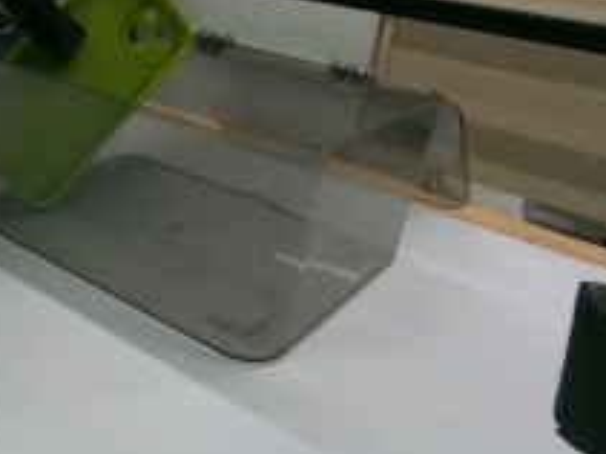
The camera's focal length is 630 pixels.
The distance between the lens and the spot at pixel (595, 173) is 142.4 centimeters.
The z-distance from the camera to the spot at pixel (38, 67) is 35.3 centimeters.
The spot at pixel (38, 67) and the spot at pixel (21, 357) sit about 18.8 centimeters from each other.
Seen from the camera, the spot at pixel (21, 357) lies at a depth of 24.4 centimeters.
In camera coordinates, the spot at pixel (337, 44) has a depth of 157.1 centimeters.
